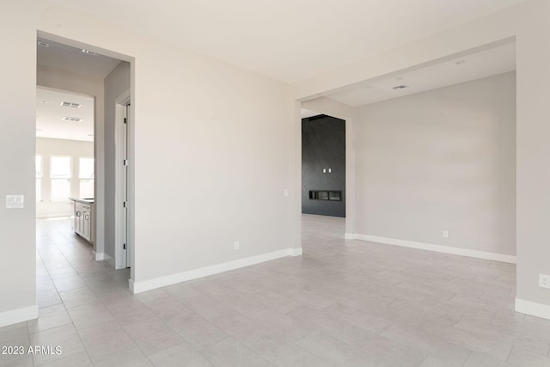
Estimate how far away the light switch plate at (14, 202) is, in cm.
256.8
